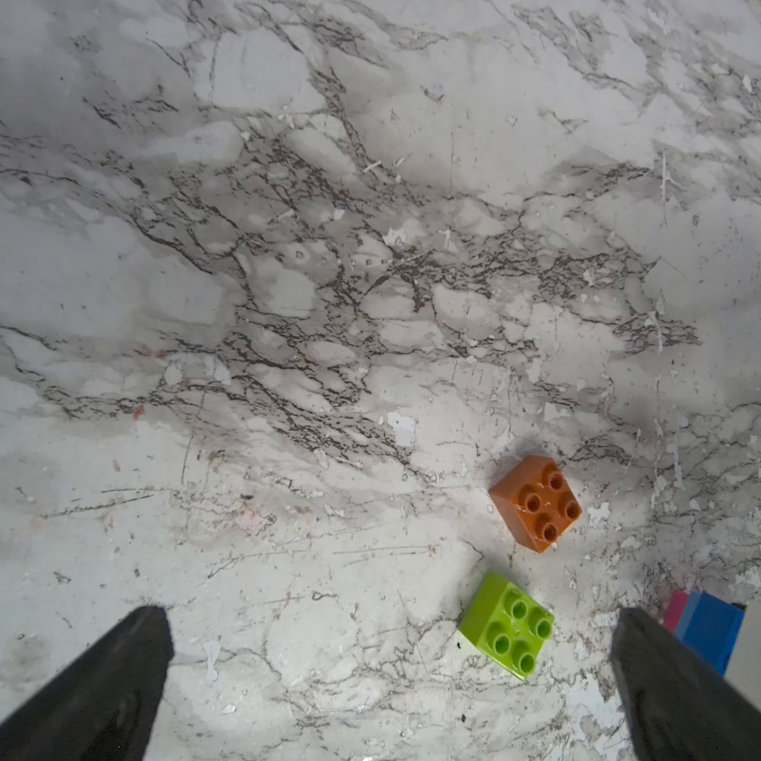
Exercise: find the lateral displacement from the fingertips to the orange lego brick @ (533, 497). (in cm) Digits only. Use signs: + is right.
7.2
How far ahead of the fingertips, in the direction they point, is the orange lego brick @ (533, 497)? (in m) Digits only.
0.107
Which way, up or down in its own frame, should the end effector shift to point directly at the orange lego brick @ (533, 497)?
down
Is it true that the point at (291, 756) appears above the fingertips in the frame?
no
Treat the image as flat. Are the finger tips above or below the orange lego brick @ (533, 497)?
below
